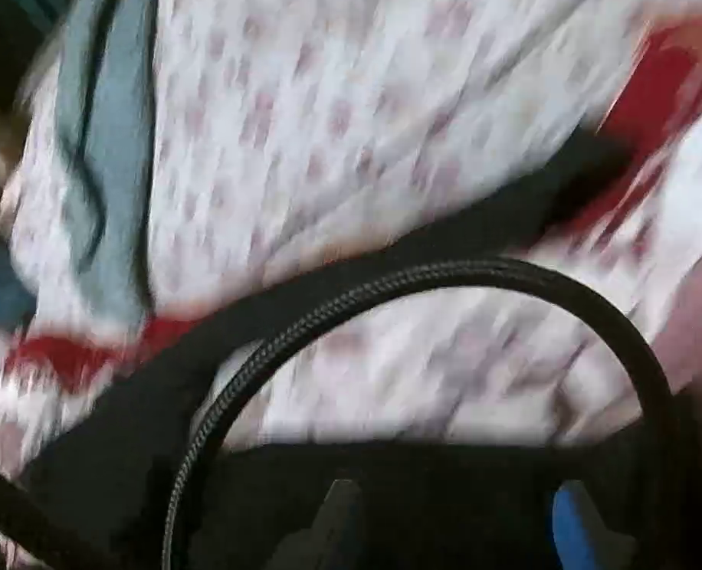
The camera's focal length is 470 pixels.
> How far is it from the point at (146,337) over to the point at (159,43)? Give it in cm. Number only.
45.4
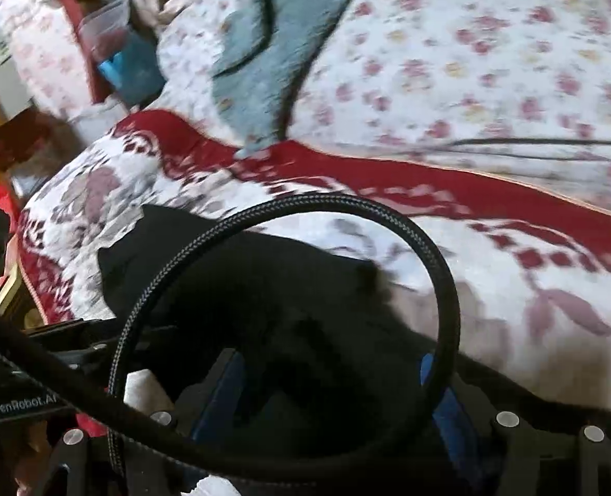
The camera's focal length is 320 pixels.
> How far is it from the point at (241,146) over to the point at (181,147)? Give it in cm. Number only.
16.4
